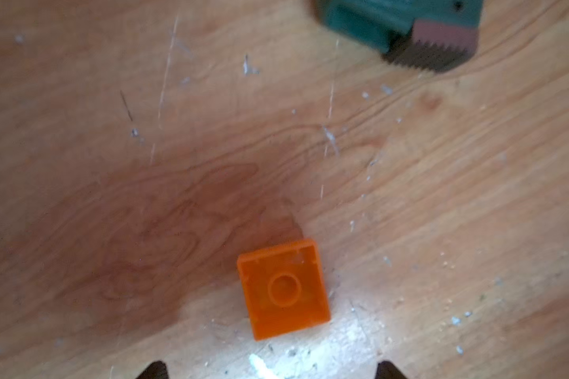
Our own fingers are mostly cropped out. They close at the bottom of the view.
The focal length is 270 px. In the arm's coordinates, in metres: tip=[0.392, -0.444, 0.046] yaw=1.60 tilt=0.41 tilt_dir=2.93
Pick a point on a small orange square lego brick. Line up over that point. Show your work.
Small orange square lego brick: at (284, 289)
Spot straight below the gripper: (264, 340)
Error right in the image ≈ 0.007 m
Error up in the image ≈ 0.026 m
Image right, in the arm's axes = (cos(yaw), sin(yaw)) = (cos(1.60), sin(1.60)) = (-0.029, 1.000)
Image up, in the arm's axes = (-sin(yaw), cos(yaw)) = (-1.000, -0.029)
Move = error right · image right + error up · image up = 0.007 · (-0.029, 1.000) + 0.026 · (-1.000, -0.029) = (-0.026, 0.006) m
Target = tip + move = (0.392, -0.444) + (-0.026, 0.006) = (0.366, -0.438) m
Distance to move = √((-0.026)² + 0.006²) = 0.027 m
Lined up already (within 0.02 m)? 0.027 ≥ 0.02, so no
